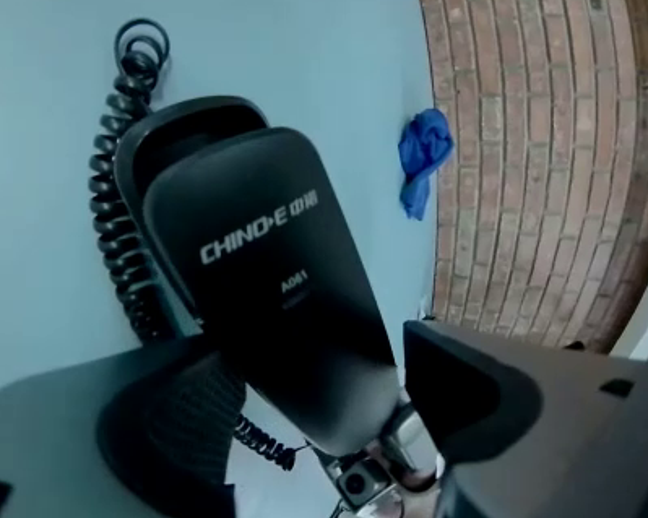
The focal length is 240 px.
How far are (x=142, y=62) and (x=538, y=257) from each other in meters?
0.859

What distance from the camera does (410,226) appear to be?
17.10 inches

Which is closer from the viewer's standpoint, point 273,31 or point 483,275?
point 273,31

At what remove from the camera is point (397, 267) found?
400 millimetres

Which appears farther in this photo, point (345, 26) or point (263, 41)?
point (345, 26)

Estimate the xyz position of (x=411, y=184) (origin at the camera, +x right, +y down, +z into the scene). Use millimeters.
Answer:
(131, -108, 339)

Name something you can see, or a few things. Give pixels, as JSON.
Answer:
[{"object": "coiled cord", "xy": [112, 208]}, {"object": "handset", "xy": [268, 265]}]

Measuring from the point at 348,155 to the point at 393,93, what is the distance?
0.170 meters

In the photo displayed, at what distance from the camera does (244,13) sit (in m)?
0.094

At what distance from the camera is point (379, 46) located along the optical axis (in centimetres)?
23.3

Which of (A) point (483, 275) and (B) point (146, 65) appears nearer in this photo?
(B) point (146, 65)

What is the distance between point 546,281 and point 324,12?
0.855m

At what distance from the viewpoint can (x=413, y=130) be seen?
326mm

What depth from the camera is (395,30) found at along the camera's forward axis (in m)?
0.267

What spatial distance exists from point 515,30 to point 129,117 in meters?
0.719

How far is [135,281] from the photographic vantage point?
8.9 centimetres

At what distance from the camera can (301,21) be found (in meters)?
0.128

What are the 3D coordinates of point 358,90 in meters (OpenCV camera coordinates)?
(0.036, -0.170, 0.208)
